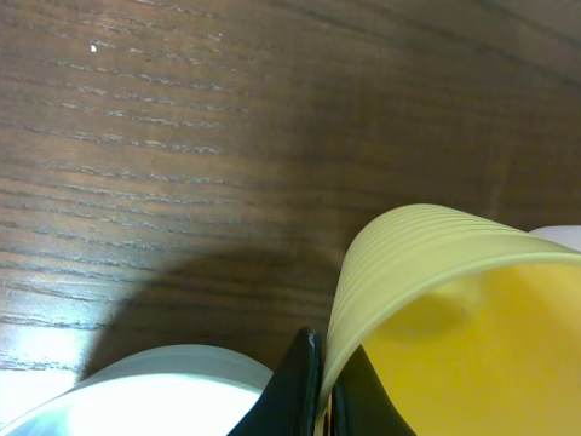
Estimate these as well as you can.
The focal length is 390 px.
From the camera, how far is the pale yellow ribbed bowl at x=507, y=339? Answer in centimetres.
about 12.2 centimeters

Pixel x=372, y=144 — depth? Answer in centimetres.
about 15.3 centimeters

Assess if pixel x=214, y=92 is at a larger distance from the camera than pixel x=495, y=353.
yes

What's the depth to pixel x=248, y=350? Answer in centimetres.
about 15.6 centimeters

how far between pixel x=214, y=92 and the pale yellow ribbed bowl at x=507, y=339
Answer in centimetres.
about 13.2 centimeters

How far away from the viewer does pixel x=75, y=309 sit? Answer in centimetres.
about 14.9 centimeters

